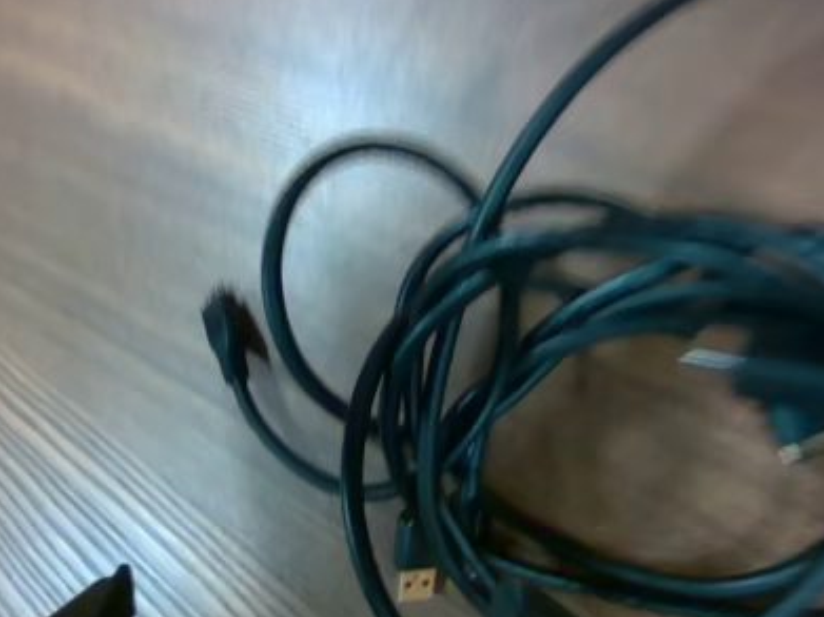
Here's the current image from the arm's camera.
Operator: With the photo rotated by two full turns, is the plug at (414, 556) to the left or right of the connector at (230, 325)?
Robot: right
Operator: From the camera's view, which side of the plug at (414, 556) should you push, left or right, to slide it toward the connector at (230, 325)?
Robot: right
